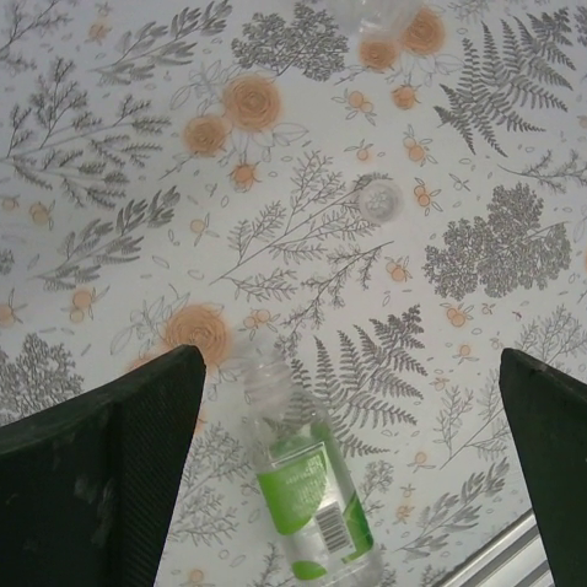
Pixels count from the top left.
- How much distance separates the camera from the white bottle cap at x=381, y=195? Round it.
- It's about 14 in away.
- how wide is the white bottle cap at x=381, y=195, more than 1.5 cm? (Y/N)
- Y
